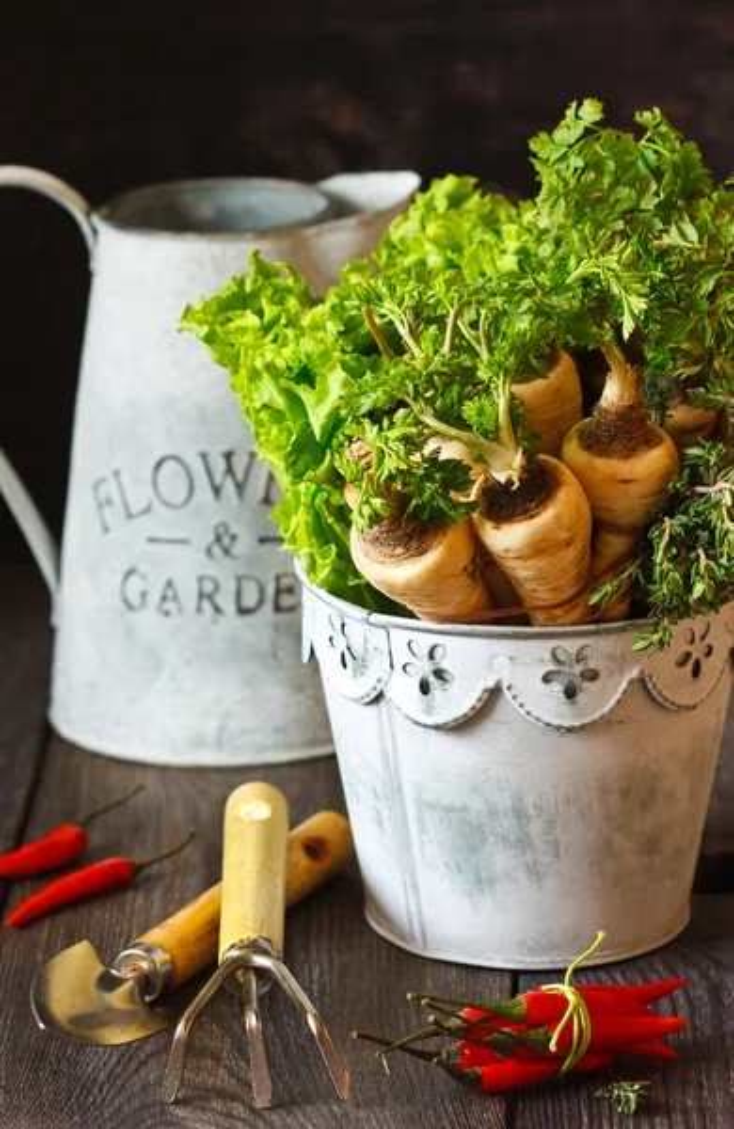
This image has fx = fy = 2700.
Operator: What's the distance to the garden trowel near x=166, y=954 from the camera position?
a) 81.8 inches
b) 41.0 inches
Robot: b
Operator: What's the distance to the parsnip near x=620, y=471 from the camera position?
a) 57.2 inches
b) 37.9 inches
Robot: b
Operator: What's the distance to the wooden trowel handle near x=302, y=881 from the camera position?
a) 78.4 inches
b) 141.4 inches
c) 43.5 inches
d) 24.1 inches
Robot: c
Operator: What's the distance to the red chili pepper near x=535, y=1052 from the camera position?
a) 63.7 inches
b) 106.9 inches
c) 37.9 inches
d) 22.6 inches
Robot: c
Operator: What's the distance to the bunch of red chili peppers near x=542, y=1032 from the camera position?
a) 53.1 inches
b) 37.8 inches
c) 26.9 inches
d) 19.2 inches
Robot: b
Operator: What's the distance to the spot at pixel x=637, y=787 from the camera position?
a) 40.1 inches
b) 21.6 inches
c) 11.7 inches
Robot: a
